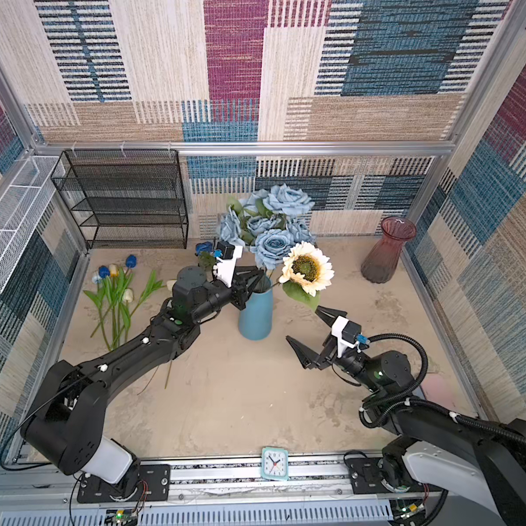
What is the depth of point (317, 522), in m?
0.71
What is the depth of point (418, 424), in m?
0.58
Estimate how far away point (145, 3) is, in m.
0.71
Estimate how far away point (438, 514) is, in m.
0.71
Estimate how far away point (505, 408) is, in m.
0.82
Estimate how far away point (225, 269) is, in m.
0.69
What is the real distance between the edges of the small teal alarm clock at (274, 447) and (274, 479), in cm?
6.5
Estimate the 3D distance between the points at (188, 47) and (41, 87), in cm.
39.1
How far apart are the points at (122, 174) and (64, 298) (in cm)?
46.4
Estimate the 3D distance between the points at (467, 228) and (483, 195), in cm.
10.0
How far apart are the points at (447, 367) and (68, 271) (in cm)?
123.1
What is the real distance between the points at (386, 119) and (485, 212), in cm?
36.6
